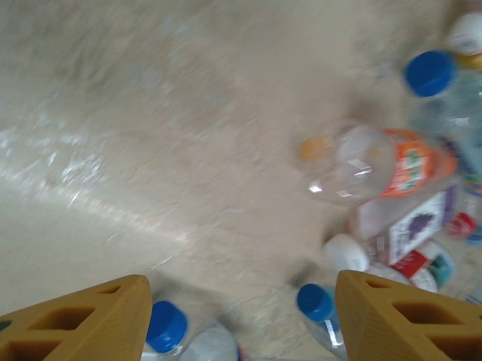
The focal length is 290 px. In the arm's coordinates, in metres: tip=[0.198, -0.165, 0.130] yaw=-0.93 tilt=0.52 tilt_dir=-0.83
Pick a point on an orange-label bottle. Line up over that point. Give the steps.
Orange-label bottle: at (380, 162)
Spot straight below the gripper: (149, 170)
Gap right in the image ≈ 0.151 m
Gap up in the image ≈ -0.004 m
Image right, in the arm's axes = (cos(yaw), sin(yaw)) = (cos(-0.93), sin(-0.93)) = (0.598, -0.802)
Image up, in the arm's axes = (-sin(yaw), cos(yaw)) = (0.802, 0.598)
Move = gap right × image right + gap up × image up = 0.151 × (0.598, -0.802) + (-0.004) × (0.802, 0.598) = (0.087, -0.123) m
Target = tip + move = (0.198, -0.165) + (0.087, -0.123) = (0.285, -0.288) m
Distance to move = √(0.087² + (-0.123)²) = 0.151 m
Lined up already (within 0.02 m)? 0.151 ≥ 0.02, so no
